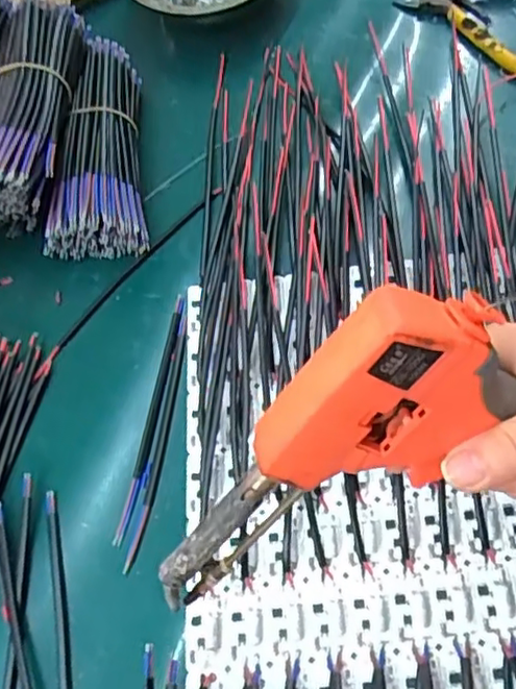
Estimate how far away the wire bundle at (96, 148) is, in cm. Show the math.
Edges: (96, 36), (96, 259)
Real size ≈ 14.6 cm
Size in pixels = 259 − 36 = 223 px
Focal length ≈ 660 px
Depth = focal length × real size / size in pixels = 660 × 14.6 / 223 = 43.2 cm
